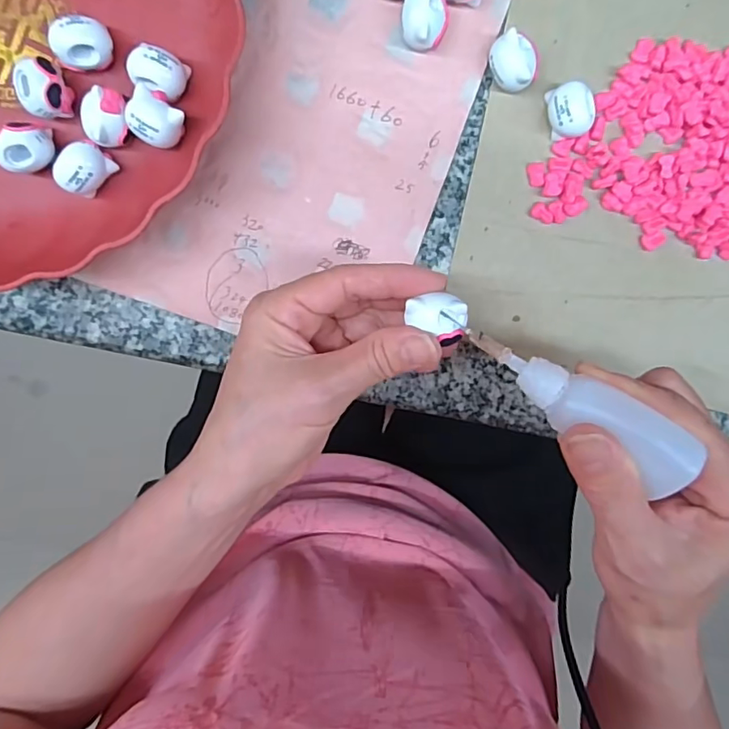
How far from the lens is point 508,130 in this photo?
27.3 centimetres

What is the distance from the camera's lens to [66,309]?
29.2 cm

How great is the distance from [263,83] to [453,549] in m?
0.31

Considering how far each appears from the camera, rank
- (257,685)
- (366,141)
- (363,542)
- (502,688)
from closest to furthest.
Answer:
(257,685), (502,688), (366,141), (363,542)

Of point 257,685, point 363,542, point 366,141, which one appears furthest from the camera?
point 363,542

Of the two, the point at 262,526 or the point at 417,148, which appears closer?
the point at 417,148

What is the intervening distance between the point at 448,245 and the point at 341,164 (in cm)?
7.1

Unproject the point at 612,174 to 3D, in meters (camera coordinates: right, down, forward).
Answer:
(0.129, -0.099, 0.271)

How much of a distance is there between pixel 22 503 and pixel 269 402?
114.7 centimetres

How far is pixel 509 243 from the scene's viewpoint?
0.933ft

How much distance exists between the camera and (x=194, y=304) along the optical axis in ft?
0.94

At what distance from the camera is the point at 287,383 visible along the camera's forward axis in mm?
219

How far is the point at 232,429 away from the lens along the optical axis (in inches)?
8.68

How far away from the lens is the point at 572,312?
0.959 ft

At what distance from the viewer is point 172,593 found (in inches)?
10.78

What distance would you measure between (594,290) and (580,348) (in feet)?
0.11

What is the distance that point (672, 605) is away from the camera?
0.21 meters

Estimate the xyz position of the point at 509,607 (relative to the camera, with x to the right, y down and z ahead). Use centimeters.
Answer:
(10.0, 16.6, 37.9)

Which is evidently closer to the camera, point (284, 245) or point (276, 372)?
point (276, 372)

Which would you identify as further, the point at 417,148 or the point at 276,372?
the point at 417,148

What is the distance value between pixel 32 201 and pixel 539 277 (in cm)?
27.0

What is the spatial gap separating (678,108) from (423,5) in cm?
13.7

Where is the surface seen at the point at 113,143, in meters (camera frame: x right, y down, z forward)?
(-0.122, -0.108, 0.259)
